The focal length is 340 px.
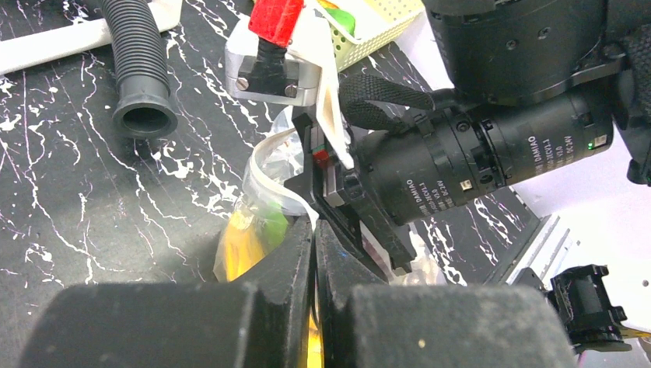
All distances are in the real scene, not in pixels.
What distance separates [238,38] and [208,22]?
1.346ft

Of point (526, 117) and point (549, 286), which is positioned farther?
point (549, 286)

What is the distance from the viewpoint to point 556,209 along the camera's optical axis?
2.194 ft

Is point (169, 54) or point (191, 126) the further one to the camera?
point (169, 54)

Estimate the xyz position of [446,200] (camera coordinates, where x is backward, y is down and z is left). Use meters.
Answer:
(-0.171, 0.008, -0.061)

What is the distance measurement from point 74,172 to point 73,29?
0.15m

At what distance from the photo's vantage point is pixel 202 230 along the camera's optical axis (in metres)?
0.33

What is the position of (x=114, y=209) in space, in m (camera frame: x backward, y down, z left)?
(-0.305, 0.023, 0.195)

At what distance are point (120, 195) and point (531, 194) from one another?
2.356 ft

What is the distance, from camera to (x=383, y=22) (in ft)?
2.33

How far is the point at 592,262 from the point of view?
664 mm

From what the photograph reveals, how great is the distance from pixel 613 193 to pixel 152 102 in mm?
735

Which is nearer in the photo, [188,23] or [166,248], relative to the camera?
[166,248]

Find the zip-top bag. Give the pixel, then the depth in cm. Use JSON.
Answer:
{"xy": [267, 179], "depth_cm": 14.9}

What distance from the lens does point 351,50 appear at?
49.3cm

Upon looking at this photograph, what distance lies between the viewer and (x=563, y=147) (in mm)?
150

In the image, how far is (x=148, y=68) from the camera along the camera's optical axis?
30.5 centimetres

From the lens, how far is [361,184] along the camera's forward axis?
5.98 inches
